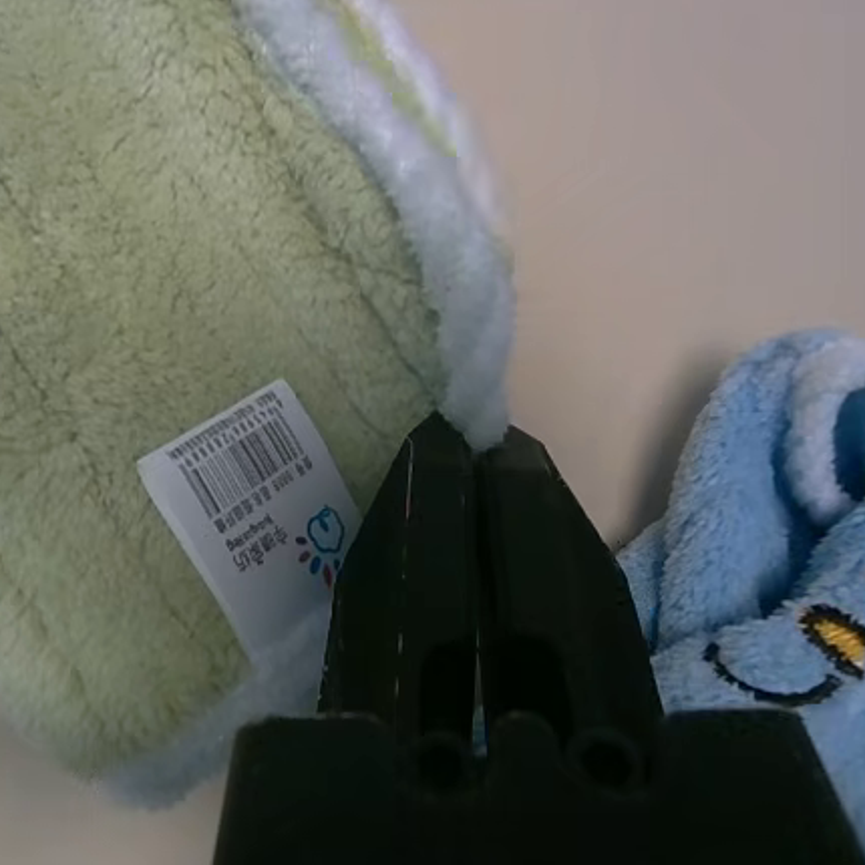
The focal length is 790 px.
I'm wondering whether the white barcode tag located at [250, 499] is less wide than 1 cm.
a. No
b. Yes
a. No
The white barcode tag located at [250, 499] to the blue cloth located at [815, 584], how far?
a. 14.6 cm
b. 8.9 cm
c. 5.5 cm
b. 8.9 cm
